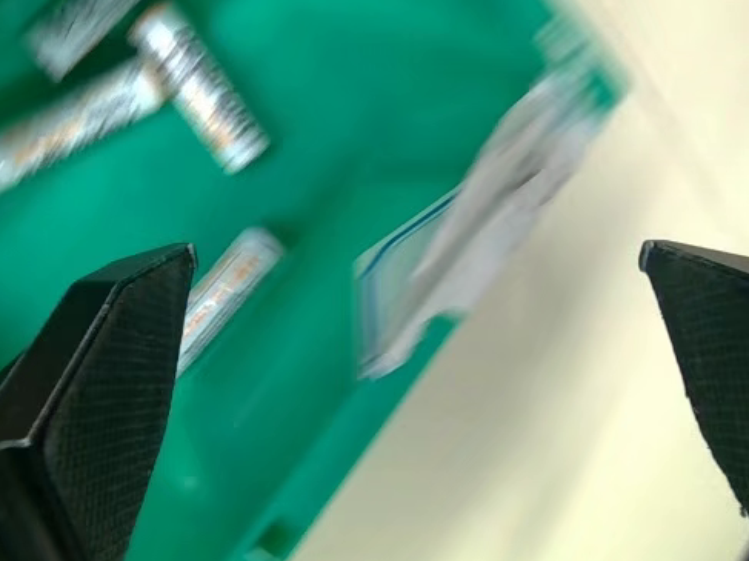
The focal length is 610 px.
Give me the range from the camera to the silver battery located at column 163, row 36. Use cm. ~18.0 cm
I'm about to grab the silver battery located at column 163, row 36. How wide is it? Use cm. ~1.8 cm
